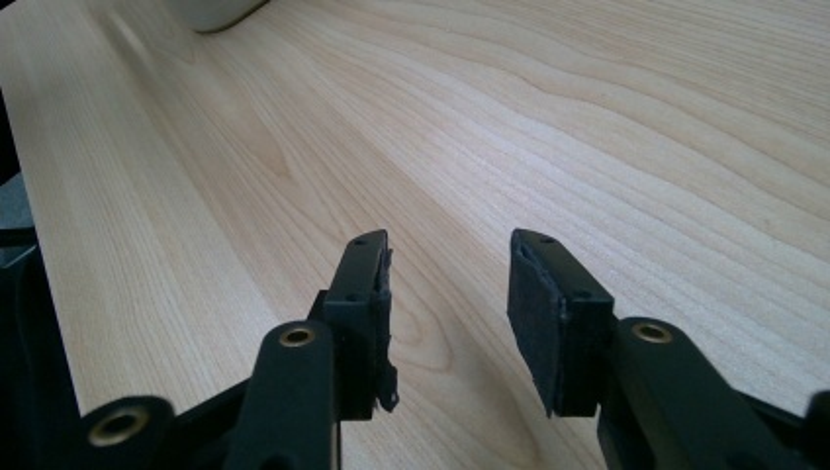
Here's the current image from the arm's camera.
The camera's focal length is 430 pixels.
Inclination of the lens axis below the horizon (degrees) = 56
